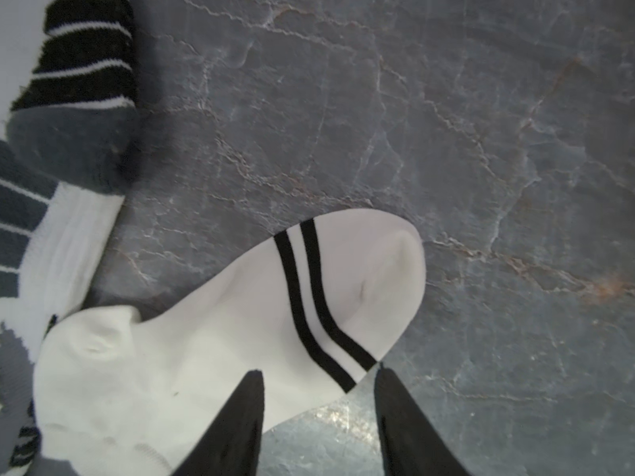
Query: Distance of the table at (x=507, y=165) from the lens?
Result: roughly 12.6 centimeters
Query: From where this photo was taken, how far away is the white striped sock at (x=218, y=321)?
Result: roughly 12.1 centimeters
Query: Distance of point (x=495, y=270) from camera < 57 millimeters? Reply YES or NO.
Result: NO
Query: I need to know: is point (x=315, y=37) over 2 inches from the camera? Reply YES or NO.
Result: YES
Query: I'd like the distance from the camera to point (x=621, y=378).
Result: roughly 13.7 centimeters
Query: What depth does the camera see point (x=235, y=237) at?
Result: roughly 12.3 centimeters
